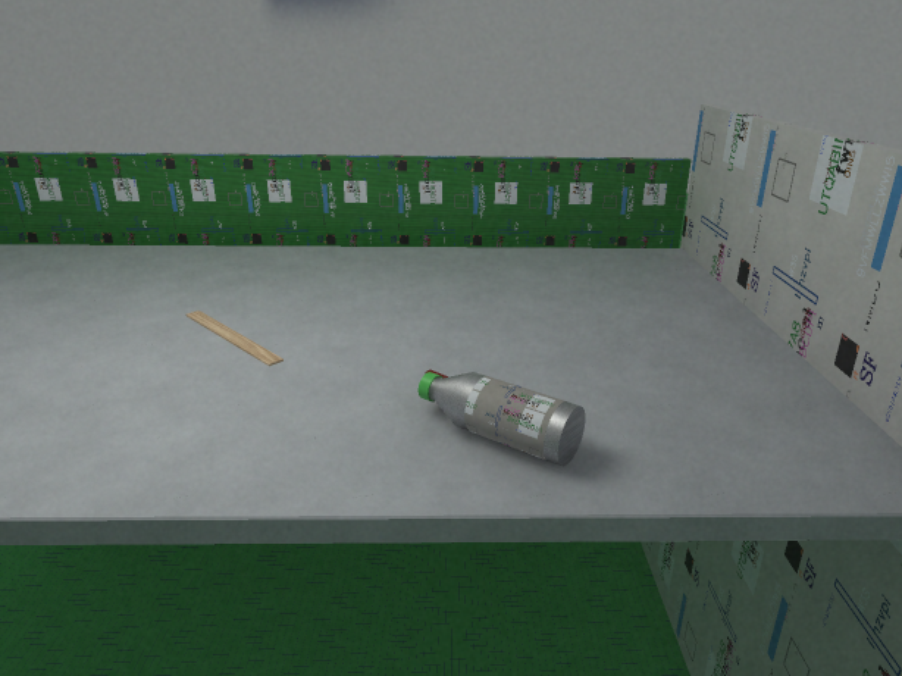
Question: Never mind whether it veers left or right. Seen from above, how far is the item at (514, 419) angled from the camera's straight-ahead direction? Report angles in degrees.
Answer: 55

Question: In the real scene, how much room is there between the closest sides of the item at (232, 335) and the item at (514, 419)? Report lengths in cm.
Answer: 22.1

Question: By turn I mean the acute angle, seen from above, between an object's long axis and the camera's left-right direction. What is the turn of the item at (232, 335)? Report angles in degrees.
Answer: 45

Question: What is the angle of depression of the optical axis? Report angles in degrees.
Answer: 25

